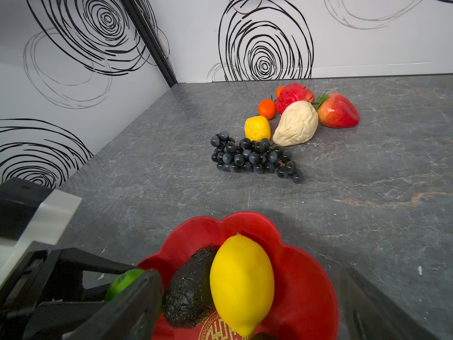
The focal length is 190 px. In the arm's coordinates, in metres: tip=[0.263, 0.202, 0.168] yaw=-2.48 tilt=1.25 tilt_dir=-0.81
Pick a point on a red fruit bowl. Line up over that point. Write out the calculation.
Red fruit bowl: pixel (303, 315)
Where the gripper would land: (289, 325)
Gap right in the picture ≈ 0.016 m
Gap up in the picture ≈ 0.006 m
Picture right, in the arm's axes = (cos(yaw), sin(yaw)) = (cos(-2.48), sin(-2.48)) = (-0.789, -0.614)
Picture up, in the arm's axes = (-sin(yaw), cos(yaw)) = (0.614, -0.789)
Move = gap right × picture right + gap up × picture up = 0.016 × (-0.789, -0.614) + 0.006 × (0.614, -0.789) = (-0.009, -0.015) m
New position = tip + move = (0.263, 0.202) + (-0.009, -0.015) = (0.254, 0.187) m
Length of the move = √((-0.009)² + (-0.015)²) = 0.017 m
Lined up to begin with (within 0.02 m)? 0.017 < 0.02, so yes
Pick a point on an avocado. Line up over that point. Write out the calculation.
Avocado: pixel (187, 301)
Where the gripper would land: (289, 325)
Gap right in the picture ≈ -0.096 m
Gap up in the picture ≈ 0.015 m
Picture right, in the arm's axes = (cos(yaw), sin(yaw)) = (cos(-2.48), sin(-2.48)) = (-0.789, -0.614)
Picture up, in the arm's axes = (-sin(yaw), cos(yaw)) = (0.614, -0.789)
Move = gap right × picture right + gap up × picture up = -0.096 × (-0.789, -0.614) + 0.015 × (0.614, -0.789) = (0.085, 0.047) m
New position = tip + move = (0.263, 0.202) + (0.085, 0.047) = (0.348, 0.249) m
Length of the move = √(0.085² + 0.047²) = 0.097 m
Lined up to begin with (within 0.02 m)? 0.097 ≥ 0.02, so no
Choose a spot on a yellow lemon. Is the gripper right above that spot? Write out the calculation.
Yellow lemon: pixel (240, 273)
Where the gripper would land: (289, 325)
Gap right in the picture ≈ -0.037 m
Gap up in the picture ≈ 0.032 m
Picture right, in the arm's axes = (cos(yaw), sin(yaw)) = (cos(-2.48), sin(-2.48)) = (-0.789, -0.614)
Picture up, in the arm's axes = (-sin(yaw), cos(yaw)) = (0.614, -0.789)
Move = gap right × picture right + gap up × picture up = -0.037 × (-0.789, -0.614) + 0.032 × (0.614, -0.789) = (0.049, -0.003) m
New position = tip + move = (0.263, 0.202) + (0.049, -0.003) = (0.312, 0.199) m
Length of the move = √(0.049² + (-0.003)²) = 0.049 m
Lined up (within 0.02 m)? 0.049 ≥ 0.02, so no
